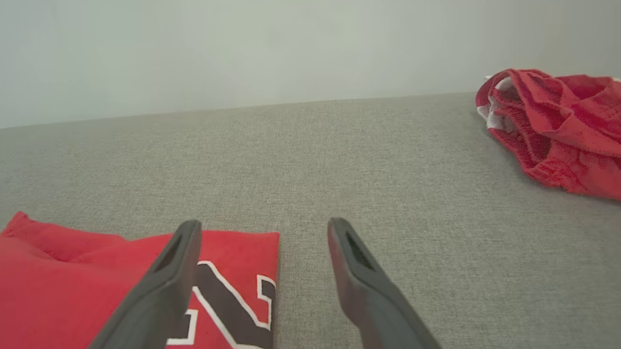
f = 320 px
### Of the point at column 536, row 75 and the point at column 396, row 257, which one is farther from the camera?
The point at column 536, row 75.

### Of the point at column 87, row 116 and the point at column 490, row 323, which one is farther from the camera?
The point at column 87, row 116.

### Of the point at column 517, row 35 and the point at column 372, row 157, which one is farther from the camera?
The point at column 517, row 35.

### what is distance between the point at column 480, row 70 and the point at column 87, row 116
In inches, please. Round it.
About 27 inches.

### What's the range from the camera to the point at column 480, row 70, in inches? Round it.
About 21 inches.

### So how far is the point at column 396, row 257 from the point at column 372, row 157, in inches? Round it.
About 4 inches.

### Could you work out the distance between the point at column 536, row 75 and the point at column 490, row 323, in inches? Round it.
About 8 inches.

